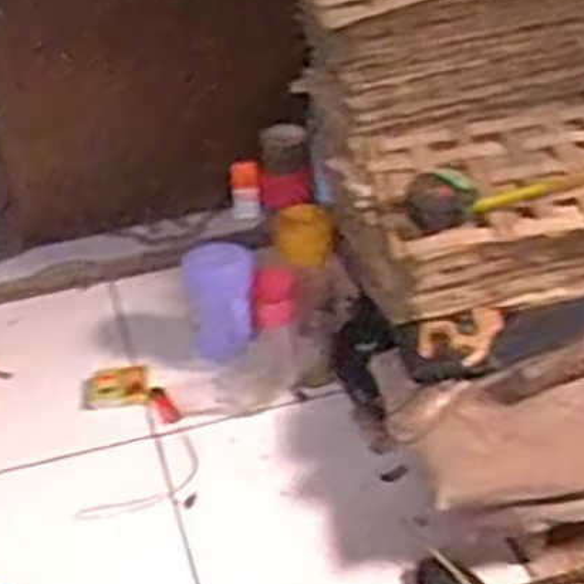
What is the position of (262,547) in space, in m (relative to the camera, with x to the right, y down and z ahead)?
(-0.038, 0.332, 1.234)

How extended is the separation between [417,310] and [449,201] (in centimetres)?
14.8

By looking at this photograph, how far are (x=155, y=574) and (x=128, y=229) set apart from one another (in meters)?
0.758

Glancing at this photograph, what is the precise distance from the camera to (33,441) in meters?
1.432

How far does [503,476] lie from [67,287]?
86.4 cm

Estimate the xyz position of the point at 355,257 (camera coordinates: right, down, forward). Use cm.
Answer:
(11.0, -5.6, 171.9)

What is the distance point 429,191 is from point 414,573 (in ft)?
1.611

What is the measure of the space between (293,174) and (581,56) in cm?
49.6

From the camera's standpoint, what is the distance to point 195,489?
1.301 metres

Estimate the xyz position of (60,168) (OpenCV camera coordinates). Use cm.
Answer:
(-41.3, -21.8, 174.2)

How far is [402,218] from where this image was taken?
50.23 inches

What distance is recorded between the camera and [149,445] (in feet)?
4.545

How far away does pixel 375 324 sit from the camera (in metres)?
1.480

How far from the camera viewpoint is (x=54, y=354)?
1.558 m

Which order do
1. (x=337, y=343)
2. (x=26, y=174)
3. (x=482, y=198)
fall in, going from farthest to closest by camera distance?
1. (x=26, y=174)
2. (x=337, y=343)
3. (x=482, y=198)

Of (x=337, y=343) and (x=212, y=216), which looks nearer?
(x=337, y=343)

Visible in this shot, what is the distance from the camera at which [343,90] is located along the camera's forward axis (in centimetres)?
141.6

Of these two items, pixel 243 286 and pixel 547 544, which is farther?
pixel 243 286

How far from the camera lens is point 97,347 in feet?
5.163

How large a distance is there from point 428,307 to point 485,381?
136 mm

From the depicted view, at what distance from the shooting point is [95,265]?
1710 mm

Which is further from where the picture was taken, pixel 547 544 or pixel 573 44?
pixel 573 44

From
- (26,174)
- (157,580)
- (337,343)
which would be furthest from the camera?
(26,174)
